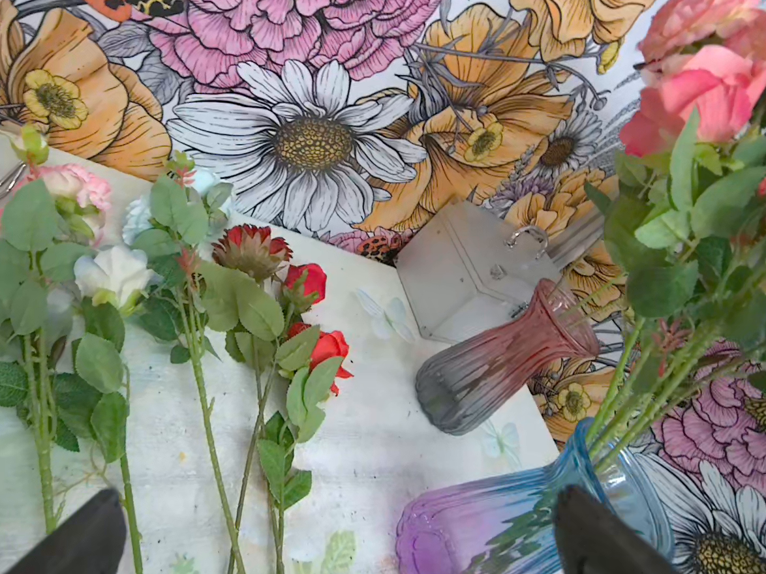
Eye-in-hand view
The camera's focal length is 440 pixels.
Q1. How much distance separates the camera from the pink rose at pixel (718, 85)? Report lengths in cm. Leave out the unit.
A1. 27.7

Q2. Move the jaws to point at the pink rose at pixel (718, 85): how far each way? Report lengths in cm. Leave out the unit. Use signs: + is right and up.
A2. (+23.6, +5.9)

